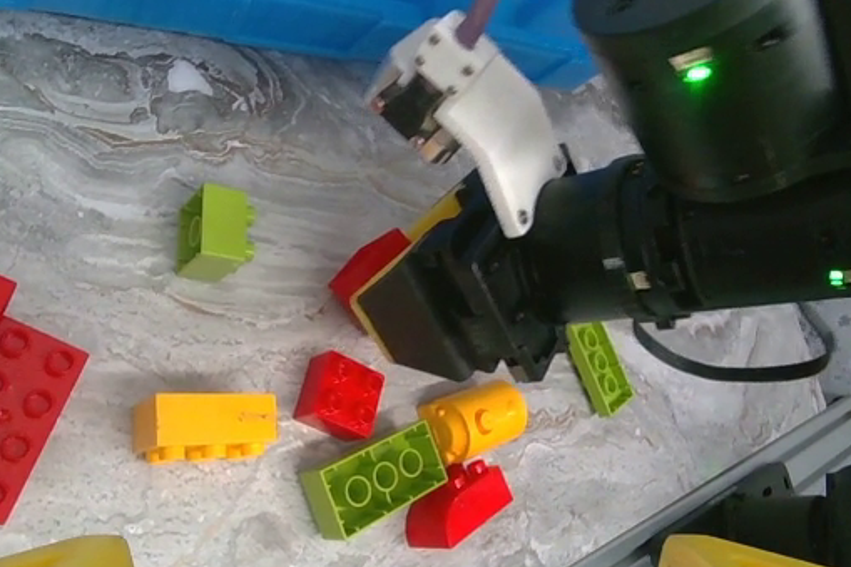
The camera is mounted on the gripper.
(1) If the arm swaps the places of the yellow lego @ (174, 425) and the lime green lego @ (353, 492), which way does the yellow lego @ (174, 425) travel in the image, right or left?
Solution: right
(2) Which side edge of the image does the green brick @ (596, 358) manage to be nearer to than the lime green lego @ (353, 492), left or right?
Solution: right
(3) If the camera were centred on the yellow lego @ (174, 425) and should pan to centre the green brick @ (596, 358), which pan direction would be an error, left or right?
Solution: left
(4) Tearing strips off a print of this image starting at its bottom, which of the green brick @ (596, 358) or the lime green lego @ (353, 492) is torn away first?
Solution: the lime green lego
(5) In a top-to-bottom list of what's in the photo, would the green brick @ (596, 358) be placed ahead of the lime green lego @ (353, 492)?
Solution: yes
